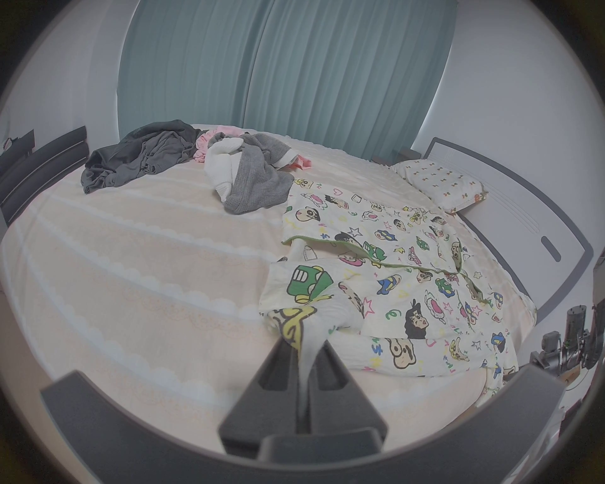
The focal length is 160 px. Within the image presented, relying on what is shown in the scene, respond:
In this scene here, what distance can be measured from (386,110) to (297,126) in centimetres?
87.7

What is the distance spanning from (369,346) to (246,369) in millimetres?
96

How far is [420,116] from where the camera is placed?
115.4cm

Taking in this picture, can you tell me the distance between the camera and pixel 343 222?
0.971 feet

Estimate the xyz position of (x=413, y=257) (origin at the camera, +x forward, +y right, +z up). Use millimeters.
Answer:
(280, 217, -31)

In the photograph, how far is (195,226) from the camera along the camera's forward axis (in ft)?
0.69

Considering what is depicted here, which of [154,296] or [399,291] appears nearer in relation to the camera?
[154,296]

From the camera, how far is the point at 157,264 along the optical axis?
149mm

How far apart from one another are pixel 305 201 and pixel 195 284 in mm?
222

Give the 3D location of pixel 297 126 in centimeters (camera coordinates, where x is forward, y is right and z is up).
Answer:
(127.8, -4.1, 103.3)

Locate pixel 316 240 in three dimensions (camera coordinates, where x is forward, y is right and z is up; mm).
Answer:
(222, 20, 2)

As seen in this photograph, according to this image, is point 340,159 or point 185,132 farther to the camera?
point 340,159

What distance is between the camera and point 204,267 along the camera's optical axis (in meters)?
0.17

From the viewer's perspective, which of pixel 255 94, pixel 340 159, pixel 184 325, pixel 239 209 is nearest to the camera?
pixel 184 325

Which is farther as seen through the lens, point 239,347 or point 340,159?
point 340,159

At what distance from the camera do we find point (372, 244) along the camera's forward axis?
27.2 cm

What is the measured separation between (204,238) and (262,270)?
0.313 feet

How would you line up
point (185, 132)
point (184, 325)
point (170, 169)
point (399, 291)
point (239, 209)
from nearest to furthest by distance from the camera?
point (184, 325), point (399, 291), point (239, 209), point (170, 169), point (185, 132)

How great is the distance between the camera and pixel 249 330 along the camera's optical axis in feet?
0.43

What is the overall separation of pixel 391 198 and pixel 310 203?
14.34 inches

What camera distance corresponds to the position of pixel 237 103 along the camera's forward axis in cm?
110.3

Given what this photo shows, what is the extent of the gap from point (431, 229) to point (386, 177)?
1.867ft

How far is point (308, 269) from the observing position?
15.0 cm
